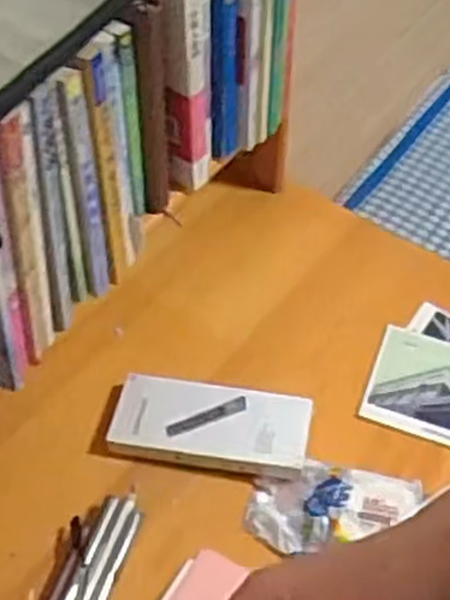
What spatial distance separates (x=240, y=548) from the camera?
748mm

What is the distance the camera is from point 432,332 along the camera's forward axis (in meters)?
0.872

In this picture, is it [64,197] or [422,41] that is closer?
[64,197]

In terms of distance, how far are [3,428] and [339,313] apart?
0.341 metres

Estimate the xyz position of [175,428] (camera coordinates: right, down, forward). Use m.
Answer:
(-0.043, 0.111, 0.784)

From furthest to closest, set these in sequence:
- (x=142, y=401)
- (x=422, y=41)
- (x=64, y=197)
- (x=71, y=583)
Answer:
(x=422, y=41)
(x=142, y=401)
(x=71, y=583)
(x=64, y=197)

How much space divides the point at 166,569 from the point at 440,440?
0.862 feet

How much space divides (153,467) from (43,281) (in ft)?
0.697

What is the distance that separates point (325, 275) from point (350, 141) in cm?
62.8

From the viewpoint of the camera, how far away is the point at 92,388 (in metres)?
0.858

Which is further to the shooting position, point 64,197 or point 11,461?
point 11,461

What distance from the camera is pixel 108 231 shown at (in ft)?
2.303

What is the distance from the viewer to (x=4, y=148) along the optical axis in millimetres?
543

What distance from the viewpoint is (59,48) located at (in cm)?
55.8

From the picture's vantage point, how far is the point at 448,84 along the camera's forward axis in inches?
58.20

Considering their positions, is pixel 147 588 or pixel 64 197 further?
pixel 147 588

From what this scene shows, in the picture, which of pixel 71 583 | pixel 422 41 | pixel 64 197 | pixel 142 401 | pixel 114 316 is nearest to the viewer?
pixel 64 197

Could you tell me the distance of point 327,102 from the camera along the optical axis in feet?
4.630

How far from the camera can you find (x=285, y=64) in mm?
834

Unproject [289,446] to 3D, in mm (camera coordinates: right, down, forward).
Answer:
(56, 125, 770)

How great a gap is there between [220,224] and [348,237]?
0.470ft

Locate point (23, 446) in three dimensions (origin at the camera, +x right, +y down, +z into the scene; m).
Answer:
(-0.183, 0.132, 0.834)

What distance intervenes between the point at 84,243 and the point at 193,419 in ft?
0.654
